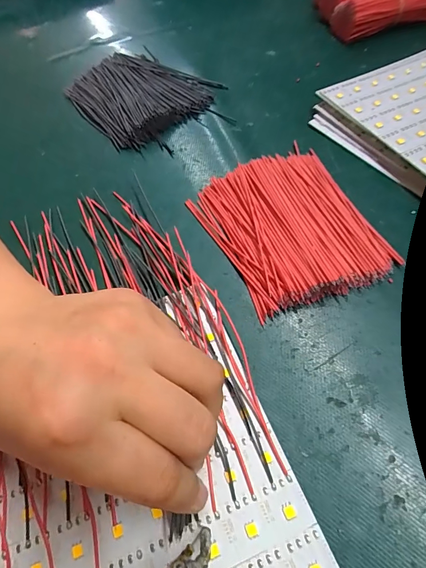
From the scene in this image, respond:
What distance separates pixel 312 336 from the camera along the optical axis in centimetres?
20.7

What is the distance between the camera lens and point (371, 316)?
0.212m

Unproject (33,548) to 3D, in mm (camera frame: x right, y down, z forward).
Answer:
(-84, 124, 161)

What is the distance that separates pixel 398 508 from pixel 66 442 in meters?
0.153

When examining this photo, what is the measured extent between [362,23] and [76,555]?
48.8 cm

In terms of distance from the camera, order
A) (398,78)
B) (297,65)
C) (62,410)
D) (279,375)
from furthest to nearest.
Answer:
(297,65) > (398,78) > (279,375) > (62,410)

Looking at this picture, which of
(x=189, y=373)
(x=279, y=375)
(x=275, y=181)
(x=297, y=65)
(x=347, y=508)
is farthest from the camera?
(x=297, y=65)

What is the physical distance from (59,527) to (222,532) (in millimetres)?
78

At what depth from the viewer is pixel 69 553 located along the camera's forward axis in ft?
0.523

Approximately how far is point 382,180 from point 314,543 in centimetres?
24.0

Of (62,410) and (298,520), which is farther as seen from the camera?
(298,520)

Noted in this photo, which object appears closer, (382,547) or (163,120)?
(382,547)

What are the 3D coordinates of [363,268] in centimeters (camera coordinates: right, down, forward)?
(9.5, -1.0, 21.7)

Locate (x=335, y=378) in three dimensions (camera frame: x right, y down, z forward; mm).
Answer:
(69, 53, 193)

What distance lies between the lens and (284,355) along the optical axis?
20.3 centimetres

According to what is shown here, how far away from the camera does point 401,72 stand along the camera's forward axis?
31.4 cm

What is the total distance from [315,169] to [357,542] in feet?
0.762

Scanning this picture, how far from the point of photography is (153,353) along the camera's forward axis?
13.5 centimetres

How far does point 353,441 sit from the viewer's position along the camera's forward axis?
0.579 feet

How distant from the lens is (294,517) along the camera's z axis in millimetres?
160

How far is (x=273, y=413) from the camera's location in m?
0.187

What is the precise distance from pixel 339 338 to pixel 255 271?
65 millimetres

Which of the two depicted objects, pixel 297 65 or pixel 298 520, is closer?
pixel 298 520
